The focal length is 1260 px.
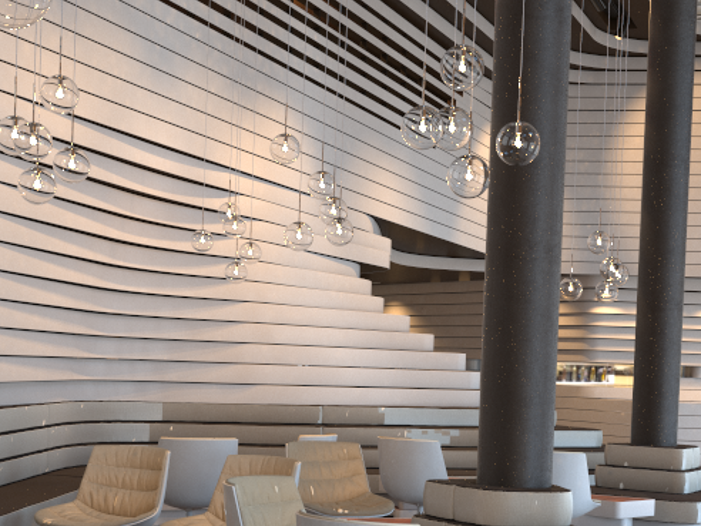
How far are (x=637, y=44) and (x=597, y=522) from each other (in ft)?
34.2

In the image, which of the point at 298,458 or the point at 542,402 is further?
the point at 298,458

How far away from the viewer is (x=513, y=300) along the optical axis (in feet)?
20.0

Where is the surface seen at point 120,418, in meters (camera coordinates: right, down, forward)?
(-1.94, 1.31, 10.51)

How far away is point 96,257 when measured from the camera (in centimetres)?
939

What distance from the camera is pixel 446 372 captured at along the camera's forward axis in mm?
12206

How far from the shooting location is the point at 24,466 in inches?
348

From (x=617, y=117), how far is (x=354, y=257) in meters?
6.85

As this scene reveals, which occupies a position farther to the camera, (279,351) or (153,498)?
(279,351)

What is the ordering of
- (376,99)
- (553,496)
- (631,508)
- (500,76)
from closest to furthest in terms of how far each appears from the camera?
(553,496) → (500,76) → (631,508) → (376,99)

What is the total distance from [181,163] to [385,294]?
40.6 feet

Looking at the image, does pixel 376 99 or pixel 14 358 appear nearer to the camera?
pixel 14 358

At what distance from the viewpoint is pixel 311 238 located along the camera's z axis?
7253 millimetres

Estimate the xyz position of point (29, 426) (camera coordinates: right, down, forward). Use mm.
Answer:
(-2309, 1177, 8969)

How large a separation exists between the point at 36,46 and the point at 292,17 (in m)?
3.91

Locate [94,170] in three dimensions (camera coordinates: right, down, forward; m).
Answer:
(-1.79, -0.64, 8.97)

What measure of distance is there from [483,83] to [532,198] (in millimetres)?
11388

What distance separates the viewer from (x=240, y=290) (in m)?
10.9

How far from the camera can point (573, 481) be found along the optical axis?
8183 millimetres

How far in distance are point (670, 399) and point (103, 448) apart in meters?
4.94

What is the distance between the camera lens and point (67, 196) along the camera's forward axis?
28.7ft

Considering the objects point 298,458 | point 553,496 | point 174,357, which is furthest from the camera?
point 174,357

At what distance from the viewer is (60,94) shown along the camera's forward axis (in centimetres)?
560
